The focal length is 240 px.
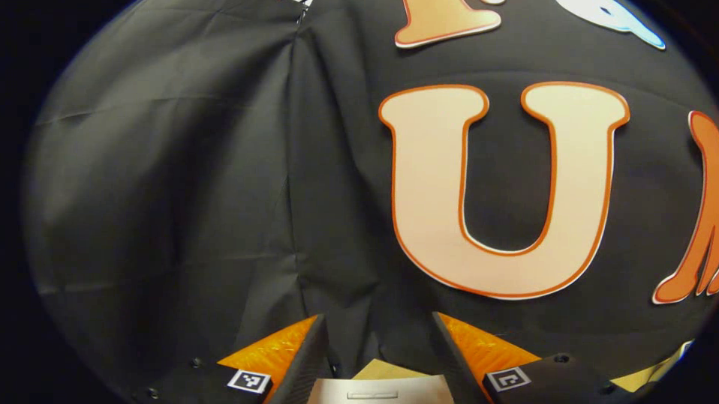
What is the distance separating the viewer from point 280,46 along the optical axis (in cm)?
54.8

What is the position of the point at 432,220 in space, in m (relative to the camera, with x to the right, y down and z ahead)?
(0.106, 0.031, 0.337)

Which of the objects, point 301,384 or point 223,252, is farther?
point 223,252

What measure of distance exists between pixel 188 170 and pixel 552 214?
61.9 centimetres

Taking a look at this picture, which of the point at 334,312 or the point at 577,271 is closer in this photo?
the point at 577,271

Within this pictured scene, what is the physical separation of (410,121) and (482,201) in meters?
0.17

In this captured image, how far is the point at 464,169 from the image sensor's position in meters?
0.29

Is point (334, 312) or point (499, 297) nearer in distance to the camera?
point (499, 297)

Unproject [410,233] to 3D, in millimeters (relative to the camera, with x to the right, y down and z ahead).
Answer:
(80, 56, 364)

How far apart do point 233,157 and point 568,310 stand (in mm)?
694

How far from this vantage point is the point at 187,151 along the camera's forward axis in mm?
399

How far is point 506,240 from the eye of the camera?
0.854ft

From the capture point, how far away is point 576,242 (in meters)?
0.19

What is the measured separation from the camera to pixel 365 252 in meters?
0.48

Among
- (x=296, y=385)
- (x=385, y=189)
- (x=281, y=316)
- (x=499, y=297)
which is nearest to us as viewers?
(x=296, y=385)

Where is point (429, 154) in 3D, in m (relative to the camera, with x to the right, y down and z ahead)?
(0.100, -0.079, 0.329)

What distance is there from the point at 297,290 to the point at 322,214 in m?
0.22

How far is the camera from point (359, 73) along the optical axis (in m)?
0.45

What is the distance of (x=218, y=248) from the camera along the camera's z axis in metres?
0.45

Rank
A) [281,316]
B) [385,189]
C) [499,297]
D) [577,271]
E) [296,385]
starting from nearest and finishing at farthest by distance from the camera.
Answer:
[296,385] → [577,271] → [499,297] → [385,189] → [281,316]

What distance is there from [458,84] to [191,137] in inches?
20.08

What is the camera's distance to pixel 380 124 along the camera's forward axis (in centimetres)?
41.7

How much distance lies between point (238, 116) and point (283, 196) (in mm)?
247
